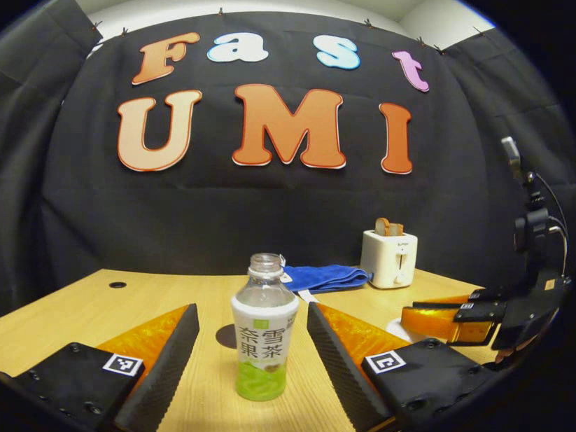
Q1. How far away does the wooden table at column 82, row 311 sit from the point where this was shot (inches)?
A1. 10.6 inches.

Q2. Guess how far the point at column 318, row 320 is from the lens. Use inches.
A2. 4.7 inches.

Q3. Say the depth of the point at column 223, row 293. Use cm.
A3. 51.9 centimeters.

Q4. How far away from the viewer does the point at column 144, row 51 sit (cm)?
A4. 49.9 centimeters.

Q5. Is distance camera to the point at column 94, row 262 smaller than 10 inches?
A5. No.

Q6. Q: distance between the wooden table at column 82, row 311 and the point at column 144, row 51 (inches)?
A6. 39.5 inches.

